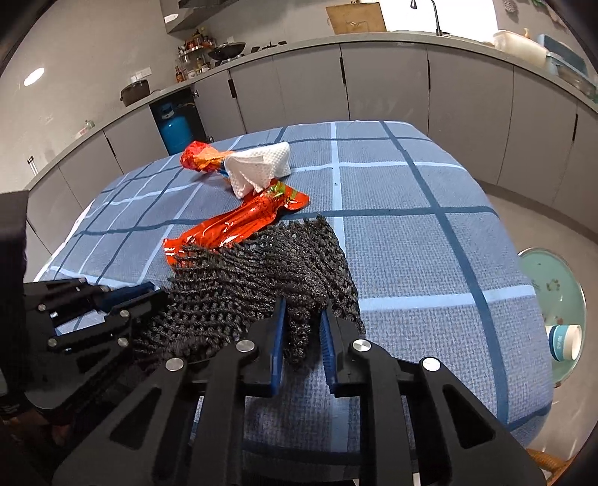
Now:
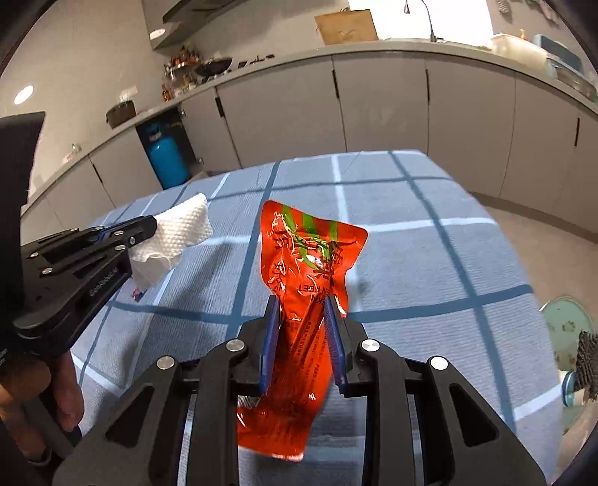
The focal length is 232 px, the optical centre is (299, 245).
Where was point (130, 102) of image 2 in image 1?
[144, 81]
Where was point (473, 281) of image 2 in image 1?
[438, 200]
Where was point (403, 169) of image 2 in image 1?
[390, 133]
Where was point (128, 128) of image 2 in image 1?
[142, 105]
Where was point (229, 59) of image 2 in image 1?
[242, 44]
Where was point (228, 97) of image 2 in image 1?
[240, 79]
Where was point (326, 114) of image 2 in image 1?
[333, 99]
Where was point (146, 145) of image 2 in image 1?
[159, 123]
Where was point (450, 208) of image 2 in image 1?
[425, 157]
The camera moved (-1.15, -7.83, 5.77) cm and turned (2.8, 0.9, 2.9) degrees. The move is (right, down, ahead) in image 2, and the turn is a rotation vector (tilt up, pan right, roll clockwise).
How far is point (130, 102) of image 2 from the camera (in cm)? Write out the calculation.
Match in image 1: (144, 81)
Lens distortion: too large to triangulate
Estimated depth ≈ 110.0 cm
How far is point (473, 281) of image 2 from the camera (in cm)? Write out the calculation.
Match in image 1: (438, 200)
Lens distortion: too large to triangulate
Estimated depth ≈ 16.3 cm
